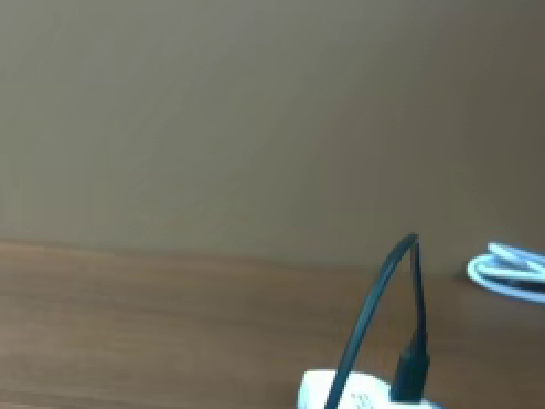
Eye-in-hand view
farther item, the spot at (135,392) vs the spot at (332,34)	spot at (332,34)
farther-by the spot at (371,213) vs the spot at (16,337) (cm)	20.2
sensor-to-spot at (442,12) distance (cm)	61.7
